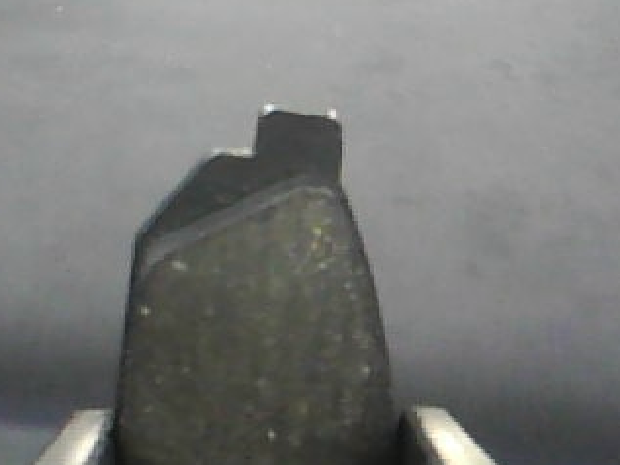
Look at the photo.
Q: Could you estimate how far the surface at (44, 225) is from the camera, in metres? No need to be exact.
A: 0.62
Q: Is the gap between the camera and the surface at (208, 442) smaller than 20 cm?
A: yes
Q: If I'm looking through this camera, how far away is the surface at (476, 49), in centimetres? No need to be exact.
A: 87
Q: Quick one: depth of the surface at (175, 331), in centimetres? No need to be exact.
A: 12
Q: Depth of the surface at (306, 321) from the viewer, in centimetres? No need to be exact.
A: 12
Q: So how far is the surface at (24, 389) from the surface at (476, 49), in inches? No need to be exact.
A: 20
